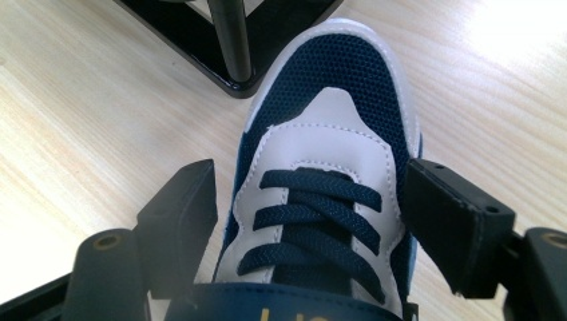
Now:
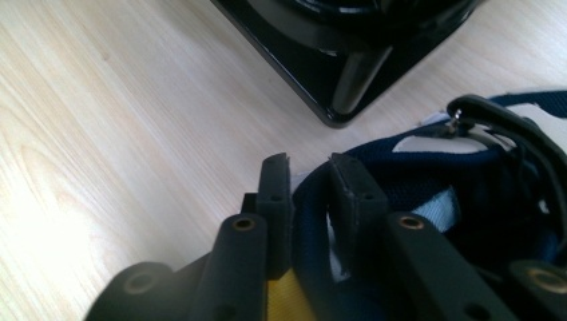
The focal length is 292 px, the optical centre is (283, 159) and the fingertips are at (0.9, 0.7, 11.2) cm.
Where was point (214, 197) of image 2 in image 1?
[129, 181]
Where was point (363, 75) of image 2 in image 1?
[233, 29]
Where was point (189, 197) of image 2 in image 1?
[103, 186]
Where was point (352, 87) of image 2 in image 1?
[232, 46]
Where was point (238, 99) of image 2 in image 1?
[144, 85]
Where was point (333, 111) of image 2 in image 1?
[234, 81]
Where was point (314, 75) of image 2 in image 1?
[213, 50]
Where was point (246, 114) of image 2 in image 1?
[154, 97]
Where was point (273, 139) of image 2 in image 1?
[182, 117]
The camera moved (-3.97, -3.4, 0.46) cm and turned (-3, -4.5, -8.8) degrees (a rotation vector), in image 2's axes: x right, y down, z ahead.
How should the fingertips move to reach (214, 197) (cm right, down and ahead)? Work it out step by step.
Match in image 1: (129, 181)
Lens distortion: small
Corrected for the turn = (129, 181) rotated by (3, 4.5, 8.8) degrees = (157, 144)
Parallax in x = 157 − 214 = -57 px
Pixels from centre = 157 − 283 = -126 px
Depth = (focal length × move right − pixels from centre × move ahead) ÷ parallax = (292 × (-3.97) − (-126) × 0.46) ÷ (-57) = (-1159.24 − (-57.96)) ÷ (-57) = -1101.28 ÷ (-57) = 19.3 cm
Right of the camera = (x − centre x) × depth ÷ focal length = (214 − 283) × 19.3 ÷ 292 = -4.6 cm
Down from the camera = (y − centre y) × depth ÷ focal length = (197 − 159) × 19.3 ÷ 292 = 2.5 cm
Offset = (right, down, depth) − fingertips = (-4.6, 2.5, 19.3) − (0.9, 0.7, 11.2) = (-5.5, 1.8, 8.1) cm
Between the fingers? no
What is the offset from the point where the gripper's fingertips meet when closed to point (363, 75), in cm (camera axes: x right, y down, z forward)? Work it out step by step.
Match in image 1: (233, 29)
Lens distortion: small
Corrected for the turn = (233, 29) rotated by (3, 4.5, 8.8) degrees = (277, 7)
Parallax in x = 277 − 363 = -86 px
Pixels from centre = 277 − 283 = -6 px
Depth = (focal length × move right − pixels from centre × move ahead) ÷ parallax = (292 × (-3.97) − (-6) × 0.46) ÷ (-86) = (-1159.24 − (-2.76)) ÷ (-86) = -1156.48 ÷ (-86) = 13.4 cm
Right of the camera = (x − centre x) × depth ÷ focal length = (363 − 283) × 13.4 ÷ 292 = 3.7 cm
Down from the camera = (y − centre y) × depth ÷ focal length = (75 − 159) × 13.4 ÷ 292 = -3.9 cm
Offset = (right, down, depth) − fingertips = (3.7, -3.9, 13.4) − (0.9, 0.7, 11.2) = (2.8, -4.6, 2.2) cm
Between the fingers? no
